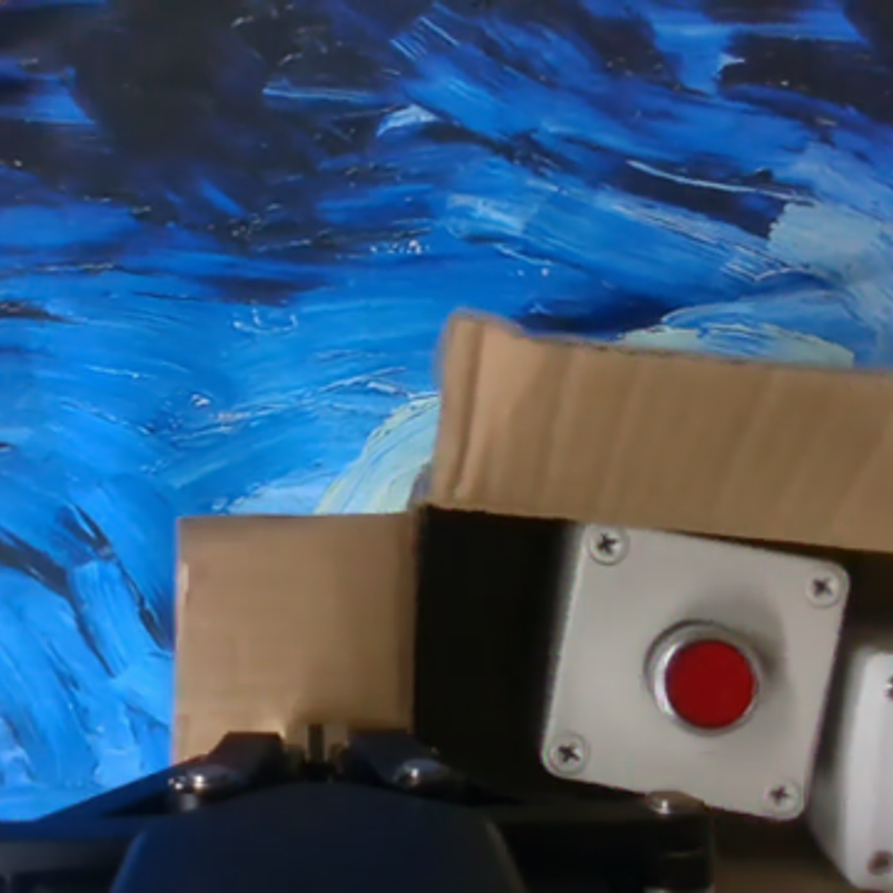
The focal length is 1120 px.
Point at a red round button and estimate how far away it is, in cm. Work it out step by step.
Location: (710, 678)
Opposite edges: (666, 696), (755, 673)
Apparent size = sqrt((755 - 666)^2 + (696 - 673)^2) = 92 px
Real size: about 2.4 cm
Distance from the camera = focal length * real size / apparent size = 1120 * 2.4 / 92 = 29.2 cm
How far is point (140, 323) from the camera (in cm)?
40.7
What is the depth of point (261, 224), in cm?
40.5
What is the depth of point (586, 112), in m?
0.394
